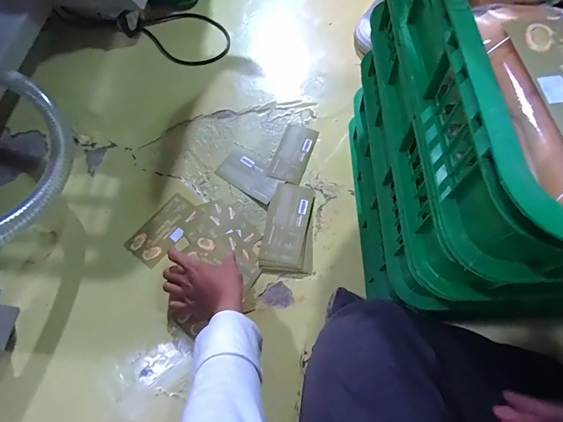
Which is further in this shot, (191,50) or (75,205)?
(191,50)

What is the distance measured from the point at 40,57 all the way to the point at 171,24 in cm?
30.2

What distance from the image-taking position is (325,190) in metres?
0.647

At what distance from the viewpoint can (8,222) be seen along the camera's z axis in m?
0.490

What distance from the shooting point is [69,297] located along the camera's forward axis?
1.967ft

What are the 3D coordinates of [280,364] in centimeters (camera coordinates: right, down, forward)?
(0.0, 23.0, 53.0)

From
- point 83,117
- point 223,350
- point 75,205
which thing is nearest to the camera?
point 223,350

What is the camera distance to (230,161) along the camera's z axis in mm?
686

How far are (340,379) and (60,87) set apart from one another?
2.601 feet

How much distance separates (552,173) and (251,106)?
2.016ft

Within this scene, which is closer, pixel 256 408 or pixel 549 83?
pixel 549 83

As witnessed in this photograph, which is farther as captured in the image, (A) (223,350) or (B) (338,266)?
(B) (338,266)

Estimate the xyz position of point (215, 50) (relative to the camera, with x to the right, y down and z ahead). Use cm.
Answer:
(-15.0, -37.2, 77.8)

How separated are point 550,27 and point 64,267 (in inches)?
28.54

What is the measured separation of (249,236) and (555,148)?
480 mm

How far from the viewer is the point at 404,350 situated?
0.343 metres

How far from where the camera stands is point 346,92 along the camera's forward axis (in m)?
0.743

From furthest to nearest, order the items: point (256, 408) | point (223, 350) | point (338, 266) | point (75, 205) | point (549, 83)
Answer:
point (75, 205) → point (338, 266) → point (223, 350) → point (256, 408) → point (549, 83)

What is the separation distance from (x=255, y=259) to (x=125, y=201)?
10.67 inches

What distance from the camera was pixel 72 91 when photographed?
745 mm

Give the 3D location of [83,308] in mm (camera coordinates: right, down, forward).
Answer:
(-323, 157, 591)

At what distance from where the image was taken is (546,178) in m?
0.207

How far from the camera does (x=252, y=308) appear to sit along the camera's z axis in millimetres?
564
